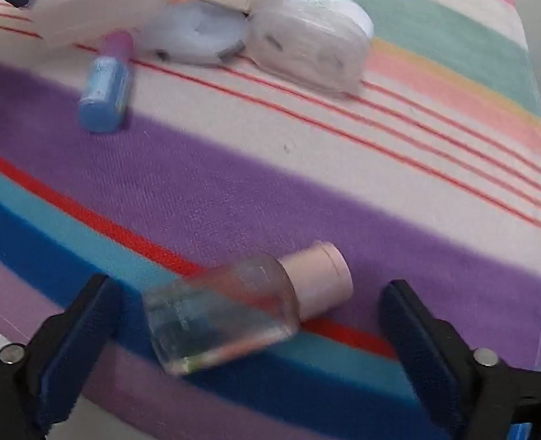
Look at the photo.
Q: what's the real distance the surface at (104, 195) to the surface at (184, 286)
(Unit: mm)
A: Around 56 mm, point to point.
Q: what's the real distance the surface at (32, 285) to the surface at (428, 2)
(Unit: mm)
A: Around 302 mm, point to point.
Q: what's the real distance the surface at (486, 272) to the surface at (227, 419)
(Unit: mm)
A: Around 120 mm, point to point.
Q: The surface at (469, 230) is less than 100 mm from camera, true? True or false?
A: false
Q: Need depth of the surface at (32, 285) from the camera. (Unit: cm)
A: About 11.6 cm from the camera.
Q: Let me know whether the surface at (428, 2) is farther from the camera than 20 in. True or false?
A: false
